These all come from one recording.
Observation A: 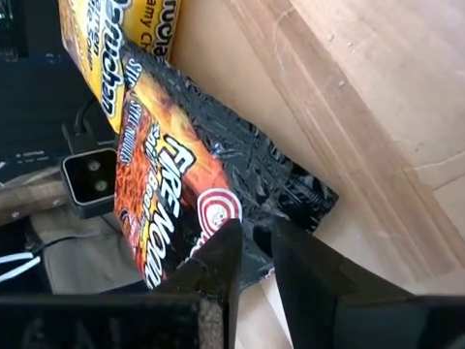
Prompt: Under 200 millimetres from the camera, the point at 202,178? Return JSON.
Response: {"value": true}

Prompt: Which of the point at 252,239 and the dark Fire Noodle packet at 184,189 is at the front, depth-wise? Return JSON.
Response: {"value": "point at 252,239"}

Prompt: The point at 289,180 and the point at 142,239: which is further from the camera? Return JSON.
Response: {"value": "point at 142,239"}

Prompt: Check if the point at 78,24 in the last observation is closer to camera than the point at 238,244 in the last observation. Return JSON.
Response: {"value": false}

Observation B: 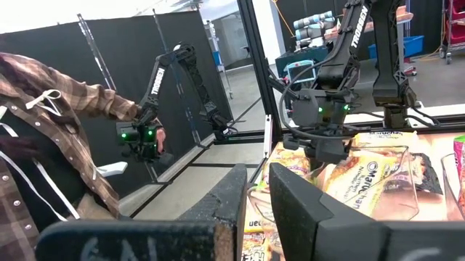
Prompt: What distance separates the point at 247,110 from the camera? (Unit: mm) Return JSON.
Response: {"value_mm": 3876}

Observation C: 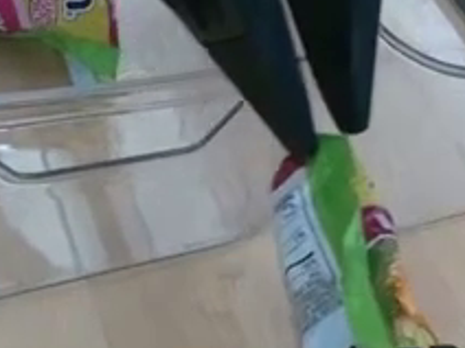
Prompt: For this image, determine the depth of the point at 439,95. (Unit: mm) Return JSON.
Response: {"value_mm": 377}

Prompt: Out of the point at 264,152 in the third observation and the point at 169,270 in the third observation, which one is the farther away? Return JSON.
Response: {"value": "point at 264,152 in the third observation"}

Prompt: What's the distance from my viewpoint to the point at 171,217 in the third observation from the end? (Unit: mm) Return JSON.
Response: {"value_mm": 160}

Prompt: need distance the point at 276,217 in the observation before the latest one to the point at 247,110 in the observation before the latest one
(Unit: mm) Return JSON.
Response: {"value_mm": 3808}

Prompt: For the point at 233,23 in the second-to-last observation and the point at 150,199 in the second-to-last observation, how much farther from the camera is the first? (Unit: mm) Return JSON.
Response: {"value_mm": 2336}

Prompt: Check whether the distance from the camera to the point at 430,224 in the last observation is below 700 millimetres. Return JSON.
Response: {"value": true}

